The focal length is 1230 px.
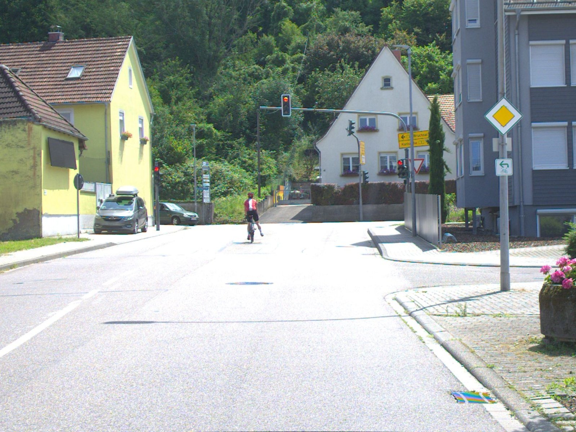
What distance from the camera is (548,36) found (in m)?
39.5

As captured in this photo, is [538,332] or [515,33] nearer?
[538,332]

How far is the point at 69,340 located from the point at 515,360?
5003 millimetres

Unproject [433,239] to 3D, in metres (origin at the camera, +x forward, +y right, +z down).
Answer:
(39.35, 4.65, 0.75)

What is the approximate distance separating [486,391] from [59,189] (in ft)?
134

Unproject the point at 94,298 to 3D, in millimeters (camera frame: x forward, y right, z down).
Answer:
(19520, -3060, 1290)

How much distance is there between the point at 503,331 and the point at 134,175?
48605 mm

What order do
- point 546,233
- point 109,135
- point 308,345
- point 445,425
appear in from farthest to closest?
point 109,135 > point 546,233 > point 308,345 > point 445,425

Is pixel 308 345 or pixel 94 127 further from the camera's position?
pixel 94 127

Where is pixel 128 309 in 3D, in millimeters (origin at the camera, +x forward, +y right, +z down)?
(16962, -2187, 1280)

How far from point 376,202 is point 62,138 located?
109 ft

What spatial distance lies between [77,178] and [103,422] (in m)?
43.9

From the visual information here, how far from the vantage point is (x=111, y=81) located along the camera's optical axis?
6002 cm

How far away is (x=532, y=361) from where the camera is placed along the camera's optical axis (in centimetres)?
1072

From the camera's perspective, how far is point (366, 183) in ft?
258

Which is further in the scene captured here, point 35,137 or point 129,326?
point 35,137

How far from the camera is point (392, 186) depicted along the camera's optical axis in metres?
78.7

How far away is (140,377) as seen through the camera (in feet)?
34.4

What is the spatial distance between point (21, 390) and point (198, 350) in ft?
9.01

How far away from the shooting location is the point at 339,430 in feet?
26.4

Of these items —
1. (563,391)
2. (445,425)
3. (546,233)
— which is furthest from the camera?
(546,233)

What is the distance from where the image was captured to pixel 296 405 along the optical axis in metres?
9.03

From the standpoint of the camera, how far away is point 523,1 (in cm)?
3915
